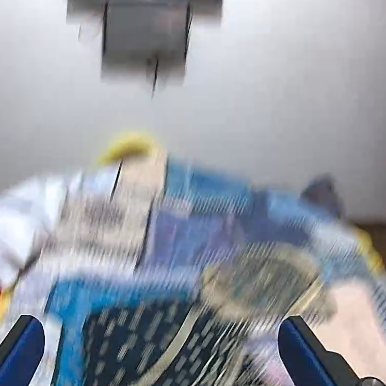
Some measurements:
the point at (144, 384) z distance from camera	311mm
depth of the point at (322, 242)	732mm
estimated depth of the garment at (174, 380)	327mm
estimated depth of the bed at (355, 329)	455mm
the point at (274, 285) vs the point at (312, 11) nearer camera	the point at (274, 285)
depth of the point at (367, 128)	1857mm
